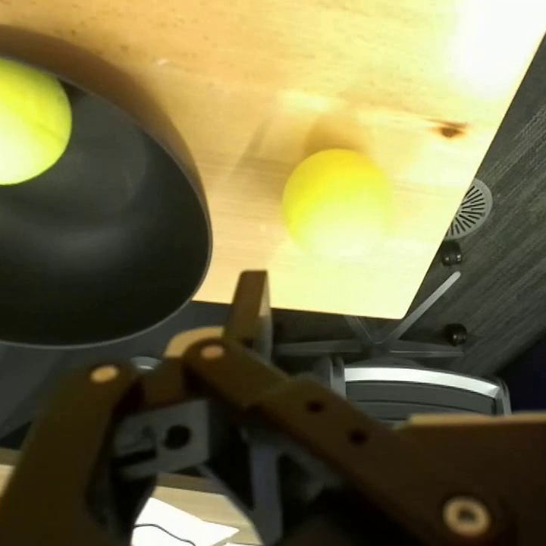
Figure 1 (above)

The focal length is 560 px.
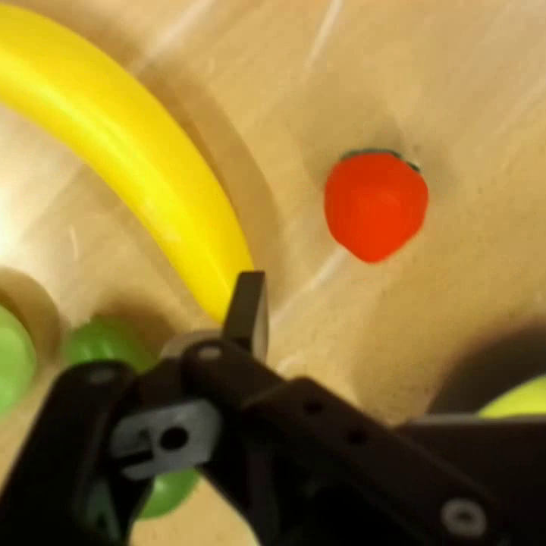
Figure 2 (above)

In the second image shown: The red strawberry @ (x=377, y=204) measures 4.7 cm across.
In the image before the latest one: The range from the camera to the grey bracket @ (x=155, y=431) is 10.0 cm.
